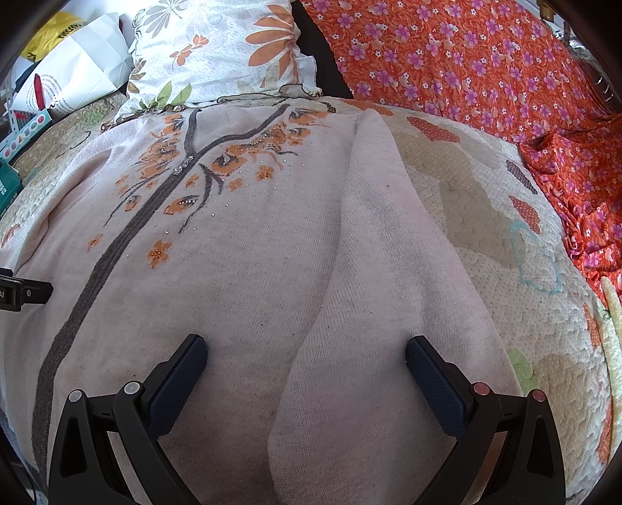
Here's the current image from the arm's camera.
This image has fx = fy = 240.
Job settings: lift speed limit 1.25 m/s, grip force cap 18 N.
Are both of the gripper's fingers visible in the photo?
Yes, both fingers can be seen.

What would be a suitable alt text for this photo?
A robot gripper is poised over a garment spread out on a patterned bed.

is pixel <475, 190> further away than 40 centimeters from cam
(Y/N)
N.

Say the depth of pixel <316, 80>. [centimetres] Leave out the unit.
35.2

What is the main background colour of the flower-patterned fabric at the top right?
Red-orange

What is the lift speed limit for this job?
1.25 m/s

